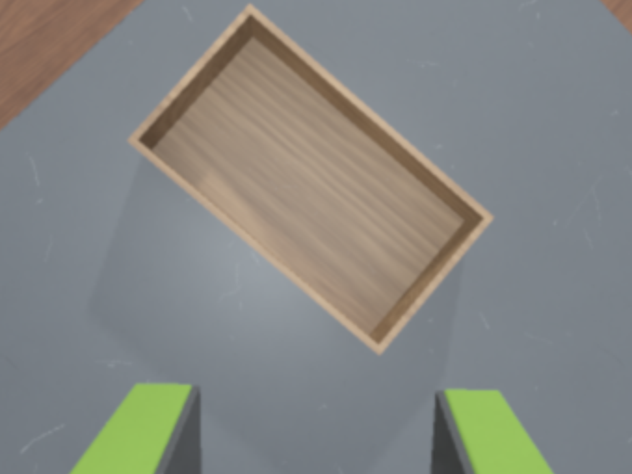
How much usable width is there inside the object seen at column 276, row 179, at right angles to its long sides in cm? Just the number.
9.5
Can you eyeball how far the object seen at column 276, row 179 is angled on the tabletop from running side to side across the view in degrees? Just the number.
41
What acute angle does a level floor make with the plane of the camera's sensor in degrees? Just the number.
3
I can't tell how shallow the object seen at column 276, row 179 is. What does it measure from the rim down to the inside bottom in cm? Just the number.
4.1
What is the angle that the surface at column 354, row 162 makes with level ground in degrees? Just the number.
0
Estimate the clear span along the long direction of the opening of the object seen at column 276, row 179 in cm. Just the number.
17.7
